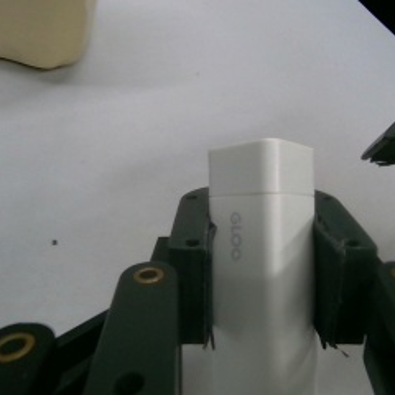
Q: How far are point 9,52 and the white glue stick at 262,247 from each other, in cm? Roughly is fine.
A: 16 centimetres or so.
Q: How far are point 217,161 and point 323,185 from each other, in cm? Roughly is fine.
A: 15 centimetres or so.
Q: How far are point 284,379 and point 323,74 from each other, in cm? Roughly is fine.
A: 28 centimetres or so.
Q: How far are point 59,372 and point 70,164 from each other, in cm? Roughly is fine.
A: 12 centimetres or so.
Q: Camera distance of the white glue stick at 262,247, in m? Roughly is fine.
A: About 0.08 metres from the camera.
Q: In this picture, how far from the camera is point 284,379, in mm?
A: 76 millimetres.
